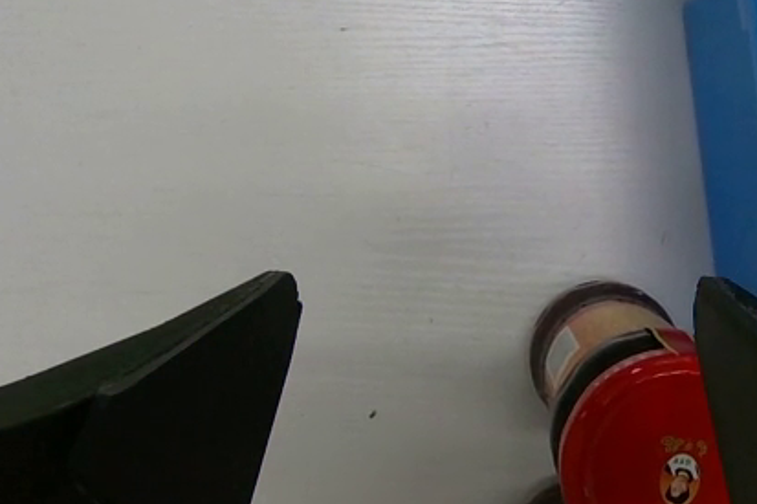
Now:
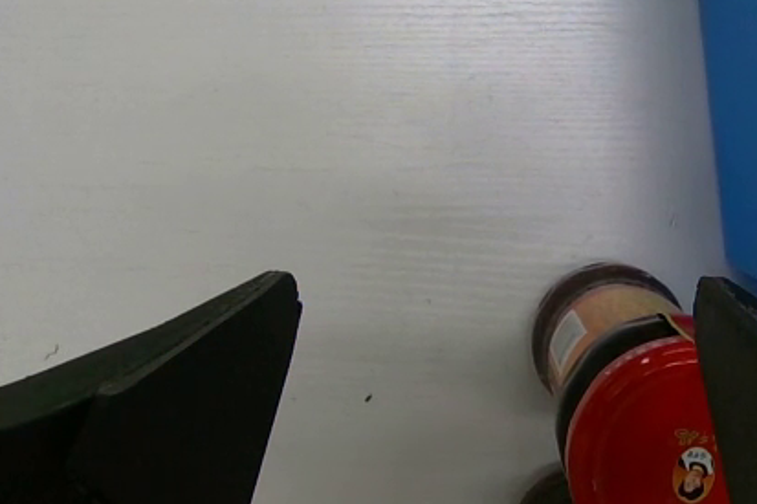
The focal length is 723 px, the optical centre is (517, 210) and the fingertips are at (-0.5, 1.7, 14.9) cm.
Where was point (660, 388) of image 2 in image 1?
[647, 398]
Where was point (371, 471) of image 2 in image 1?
[375, 486]
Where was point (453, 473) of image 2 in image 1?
[455, 487]
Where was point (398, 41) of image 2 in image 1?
[398, 71]
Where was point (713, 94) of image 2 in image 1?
[700, 117]
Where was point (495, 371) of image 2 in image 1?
[495, 387]
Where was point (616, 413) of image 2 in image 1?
[605, 422]
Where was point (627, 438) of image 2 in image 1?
[616, 446]
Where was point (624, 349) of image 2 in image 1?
[612, 361]
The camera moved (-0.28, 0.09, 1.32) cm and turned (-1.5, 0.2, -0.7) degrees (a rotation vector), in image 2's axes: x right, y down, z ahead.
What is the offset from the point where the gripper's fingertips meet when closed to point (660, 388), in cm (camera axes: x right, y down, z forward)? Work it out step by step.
Same point in image 1: (647, 398)
Lens distortion: small
Corrected for the turn = (647, 398) rotated by (1.5, -0.2, 0.7) degrees = (641, 379)
Parallax in x = 641 − 660 = -19 px
Pixels from centre = 641 − 517 = 124 px
Depth = (focal length × move right − pixels from centre × move ahead) ÷ parallax = (723 × (-0.28) − 124 × 1.32) ÷ (-19) = (-202.44 − 163.68) ÷ (-19) = -366.12 ÷ (-19) = 19.3 cm
Right of the camera = (x − centre x) × depth ÷ focal length = (660 − 517) × 19.3 ÷ 723 = 3.8 cm
Down from the camera = (y − centre y) × depth ÷ focal length = (388 − 210) × 19.3 ÷ 723 = 4.8 cm
From the fingertips = (right, down, depth) − fingertips = (3.8, 4.8, 19.3) − (-0.5, 1.7, 14.9) = (4.3, 3.1, 4.4) cm
Between the fingers? no
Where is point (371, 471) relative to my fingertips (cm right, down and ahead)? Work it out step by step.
Same point in image 1: (375, 486)
Lens distortion: small
Corrected for the turn = (375, 486) rotated by (1.5, -0.2, 0.7) degrees = (371, 463)
Parallax in y = 463 − 471 = -8 px, too small to triangulate
Estimated depth ≈ 32.5 cm
Right of the camera = (x − centre x) × depth ÷ focal length = (371 − 517) × 32.5 ÷ 723 = -6.6 cm
Down from the camera = (y − centre y) × depth ÷ focal length = (471 − 210) × 32.5 ÷ 723 = 11.7 cm
From the fingertips = (right, down, depth) − fingertips = (-6.6, 11.7, 32.5) − (-0.5, 1.7, 14.9) = (-6.1, 10.0, 17.6) cm
Between the fingers? no
